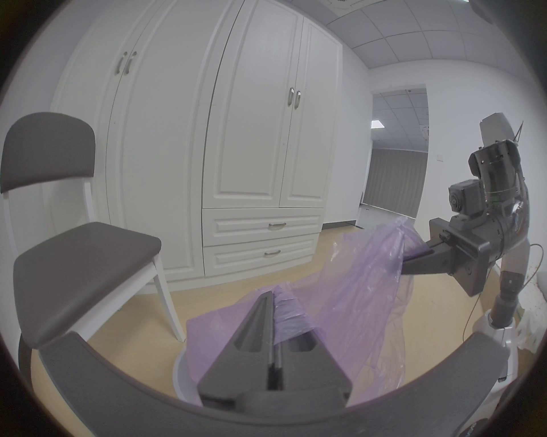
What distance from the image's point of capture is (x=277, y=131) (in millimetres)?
663

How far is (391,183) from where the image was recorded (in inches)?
198.66

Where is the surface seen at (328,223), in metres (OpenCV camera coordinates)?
(0.778, 0.061, 2.018)

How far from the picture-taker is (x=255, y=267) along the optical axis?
2.798 feet

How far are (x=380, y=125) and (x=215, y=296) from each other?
19.122 feet

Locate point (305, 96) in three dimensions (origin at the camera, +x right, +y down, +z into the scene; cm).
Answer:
(18.1, -68.5, 66.7)

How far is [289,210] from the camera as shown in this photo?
84.6 centimetres

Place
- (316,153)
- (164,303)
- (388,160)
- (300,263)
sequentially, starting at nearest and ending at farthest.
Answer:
1. (164,303)
2. (316,153)
3. (300,263)
4. (388,160)

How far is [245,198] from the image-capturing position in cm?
68.7

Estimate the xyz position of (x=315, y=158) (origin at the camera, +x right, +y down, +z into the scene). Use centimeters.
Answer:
(25.5, -36.8, 83.6)

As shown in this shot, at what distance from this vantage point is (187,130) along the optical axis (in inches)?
18.45

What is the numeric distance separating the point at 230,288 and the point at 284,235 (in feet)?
1.428

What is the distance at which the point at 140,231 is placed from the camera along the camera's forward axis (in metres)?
0.482

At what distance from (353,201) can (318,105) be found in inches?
74.28

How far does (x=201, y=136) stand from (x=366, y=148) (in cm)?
250.5

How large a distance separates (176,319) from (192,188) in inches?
19.57

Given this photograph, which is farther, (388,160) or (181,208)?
(388,160)

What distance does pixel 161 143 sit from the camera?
434 millimetres

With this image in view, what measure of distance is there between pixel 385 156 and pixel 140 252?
24.425ft

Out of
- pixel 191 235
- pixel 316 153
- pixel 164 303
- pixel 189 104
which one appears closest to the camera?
pixel 164 303

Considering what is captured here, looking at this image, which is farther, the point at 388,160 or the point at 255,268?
the point at 388,160

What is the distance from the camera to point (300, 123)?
0.712 m

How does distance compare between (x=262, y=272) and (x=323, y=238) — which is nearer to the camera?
(x=262, y=272)
